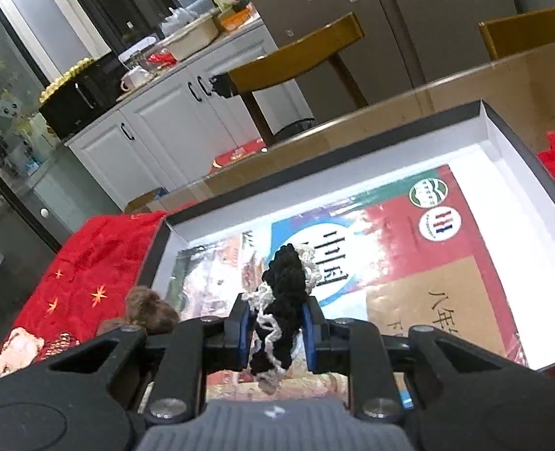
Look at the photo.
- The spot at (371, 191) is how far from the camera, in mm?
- 281 mm
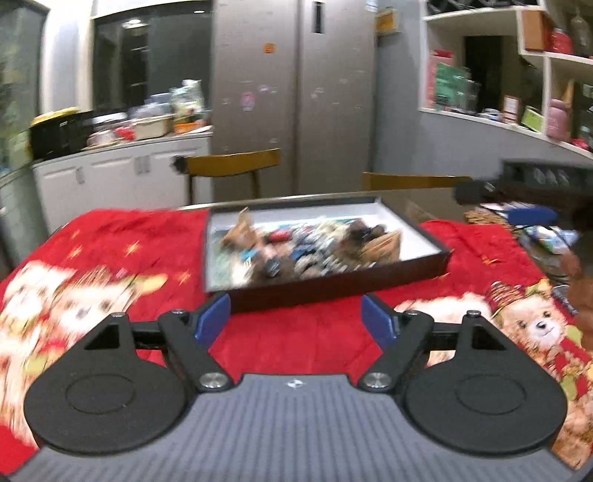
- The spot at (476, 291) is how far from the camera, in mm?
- 315 mm
